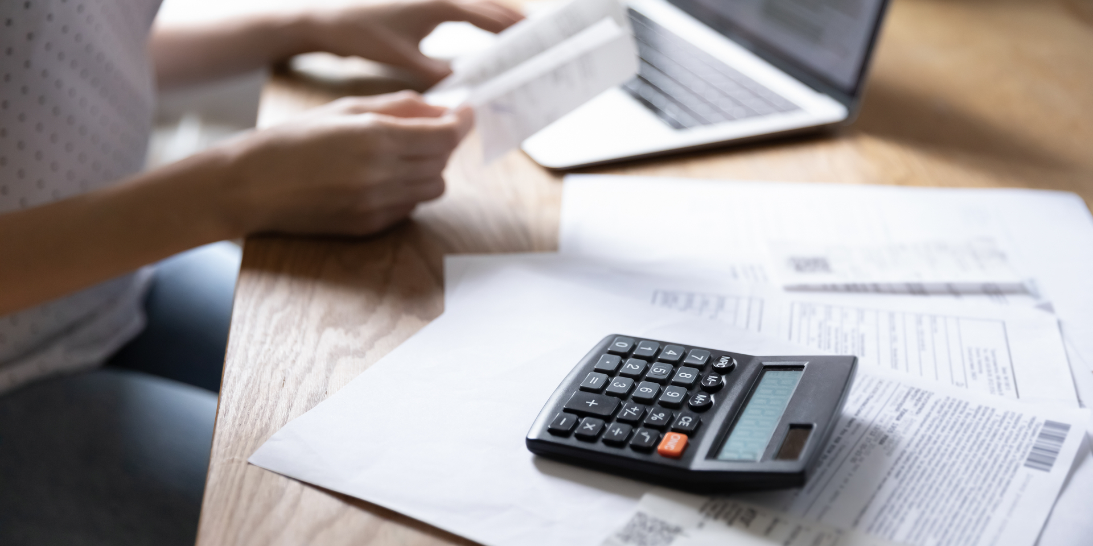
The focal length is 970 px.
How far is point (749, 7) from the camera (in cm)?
72.5
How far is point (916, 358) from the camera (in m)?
0.464
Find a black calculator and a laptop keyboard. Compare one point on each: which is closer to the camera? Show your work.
Black calculator: at (694, 413), depth ≈ 41.3 cm
Laptop keyboard: at (693, 82), depth ≈ 70.5 cm
Comparison: 41.3 < 70.5
Closer to the camera: black calculator
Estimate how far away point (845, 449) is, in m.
0.409
